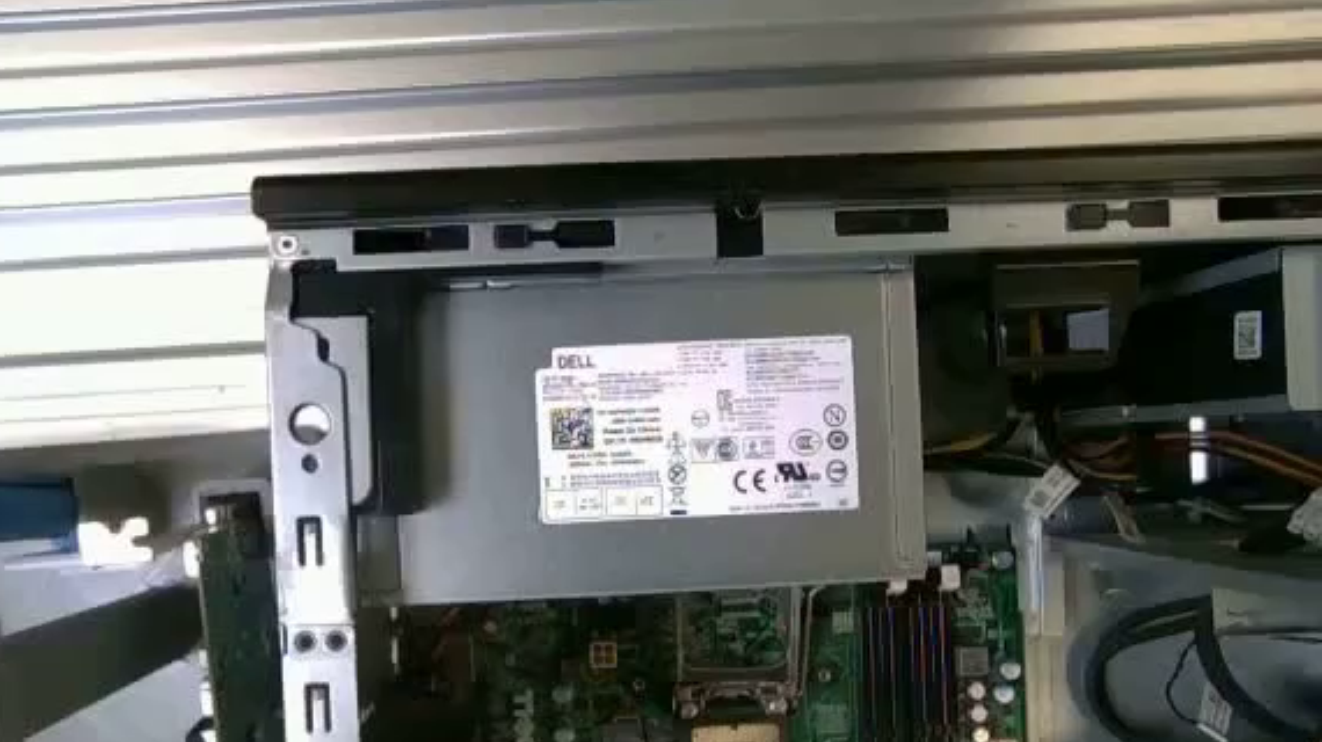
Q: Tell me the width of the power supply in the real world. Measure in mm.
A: 76 mm
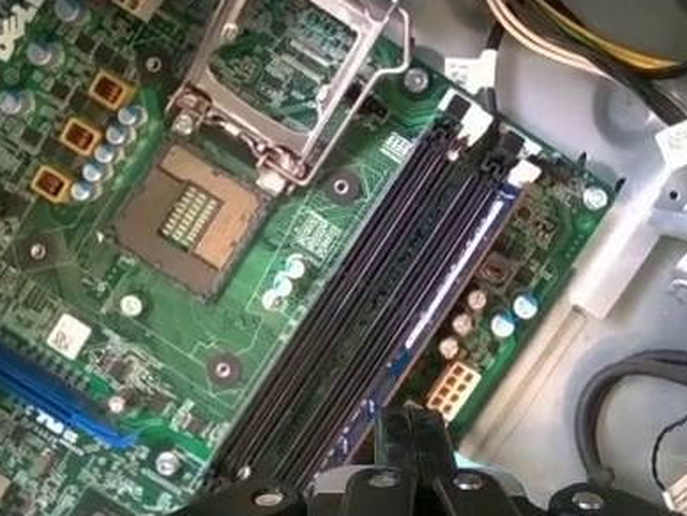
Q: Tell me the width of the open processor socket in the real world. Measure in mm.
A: 39 mm
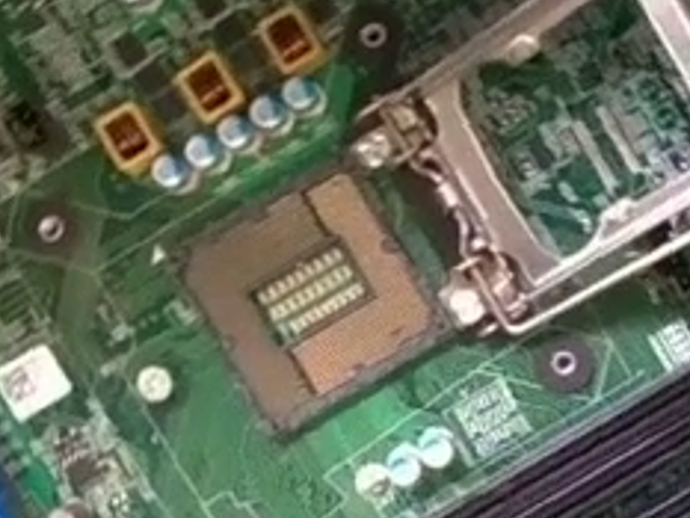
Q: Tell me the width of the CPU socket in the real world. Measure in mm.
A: 40 mm
